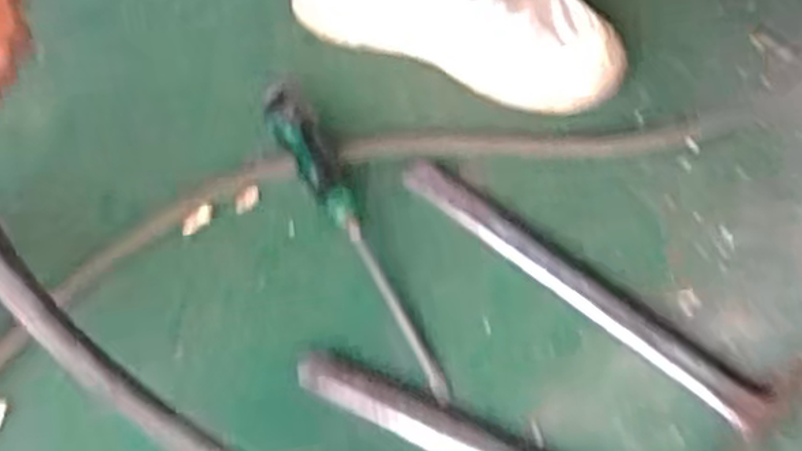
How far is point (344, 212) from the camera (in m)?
0.643
